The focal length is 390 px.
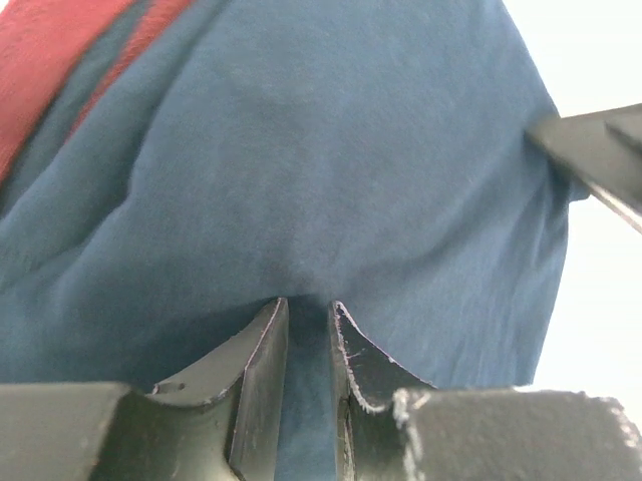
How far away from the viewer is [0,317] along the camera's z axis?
109mm

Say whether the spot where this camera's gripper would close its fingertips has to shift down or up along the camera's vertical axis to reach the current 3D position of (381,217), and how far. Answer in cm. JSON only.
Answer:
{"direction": "up", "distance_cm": 3.6}

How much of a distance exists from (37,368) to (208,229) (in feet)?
0.208

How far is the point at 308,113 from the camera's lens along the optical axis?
0.488 ft

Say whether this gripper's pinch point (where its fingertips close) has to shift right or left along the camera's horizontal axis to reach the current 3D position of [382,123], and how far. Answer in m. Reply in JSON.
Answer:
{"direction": "right", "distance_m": 0.033}

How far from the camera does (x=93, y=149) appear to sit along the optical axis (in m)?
0.114

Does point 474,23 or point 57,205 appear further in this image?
point 474,23

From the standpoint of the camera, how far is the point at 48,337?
0.372 ft

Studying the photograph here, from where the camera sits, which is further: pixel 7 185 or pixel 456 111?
pixel 456 111

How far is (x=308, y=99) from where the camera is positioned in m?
0.148

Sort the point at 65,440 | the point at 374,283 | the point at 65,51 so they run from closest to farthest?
the point at 65,440
the point at 65,51
the point at 374,283

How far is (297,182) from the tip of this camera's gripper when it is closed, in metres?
0.048

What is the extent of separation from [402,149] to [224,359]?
13.1cm

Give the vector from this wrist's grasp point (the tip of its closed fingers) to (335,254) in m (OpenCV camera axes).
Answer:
(0.011, -0.020, 0.014)

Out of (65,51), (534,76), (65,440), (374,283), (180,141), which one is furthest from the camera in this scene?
(534,76)

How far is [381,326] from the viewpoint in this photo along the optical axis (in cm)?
18.5

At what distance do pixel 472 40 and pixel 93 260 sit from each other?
0.194 metres

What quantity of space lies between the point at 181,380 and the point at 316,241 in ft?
0.287

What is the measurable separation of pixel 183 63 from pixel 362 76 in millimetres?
73

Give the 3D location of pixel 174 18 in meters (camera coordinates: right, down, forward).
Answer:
(-0.047, -0.069, 0.118)

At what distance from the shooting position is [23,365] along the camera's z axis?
112mm

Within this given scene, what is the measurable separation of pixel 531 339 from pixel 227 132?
26.6cm

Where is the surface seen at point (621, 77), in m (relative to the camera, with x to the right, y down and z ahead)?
(0.221, -0.125, 0.291)

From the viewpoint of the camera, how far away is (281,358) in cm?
12.6

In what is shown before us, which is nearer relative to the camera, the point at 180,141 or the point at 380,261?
the point at 180,141

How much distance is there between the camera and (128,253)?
0.119 meters

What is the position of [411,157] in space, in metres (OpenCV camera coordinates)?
(0.040, -0.041, 0.186)
